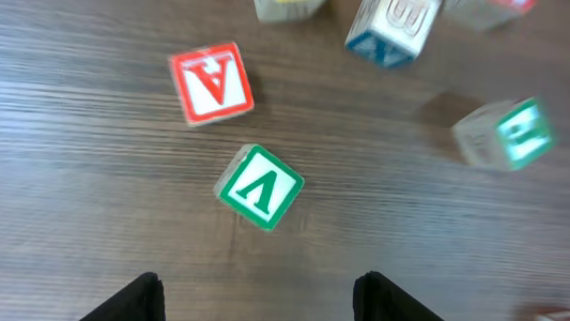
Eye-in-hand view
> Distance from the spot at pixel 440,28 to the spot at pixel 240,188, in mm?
156
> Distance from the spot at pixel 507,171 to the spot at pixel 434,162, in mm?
54
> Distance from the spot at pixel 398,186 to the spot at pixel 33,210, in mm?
195
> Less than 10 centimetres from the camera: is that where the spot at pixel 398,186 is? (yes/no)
No
